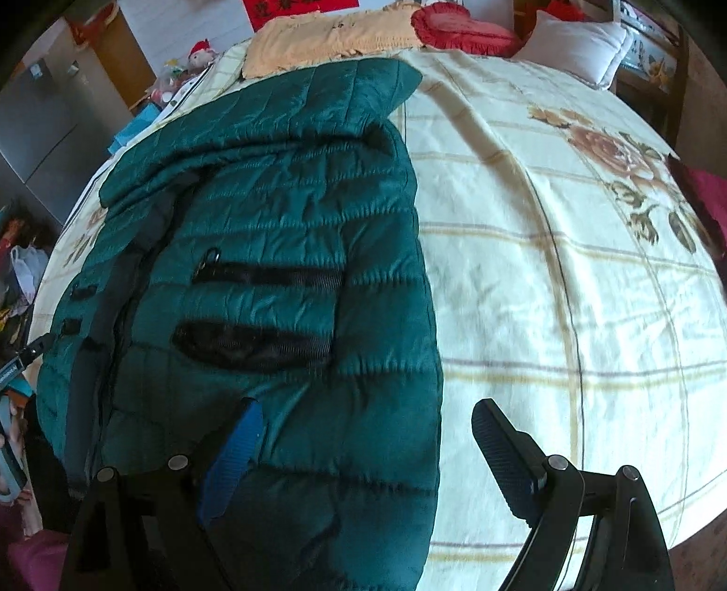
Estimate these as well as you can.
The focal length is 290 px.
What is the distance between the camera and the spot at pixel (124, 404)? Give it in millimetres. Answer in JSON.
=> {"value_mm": 129}
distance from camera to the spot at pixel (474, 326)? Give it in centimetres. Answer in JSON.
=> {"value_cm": 14.9}
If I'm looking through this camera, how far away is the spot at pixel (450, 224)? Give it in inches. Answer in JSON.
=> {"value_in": 7.5}
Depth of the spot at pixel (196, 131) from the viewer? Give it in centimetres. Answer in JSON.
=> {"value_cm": 23.6}
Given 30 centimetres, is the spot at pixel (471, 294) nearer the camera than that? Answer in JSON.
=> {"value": true}
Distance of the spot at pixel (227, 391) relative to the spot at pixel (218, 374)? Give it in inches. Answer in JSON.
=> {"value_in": 0.5}
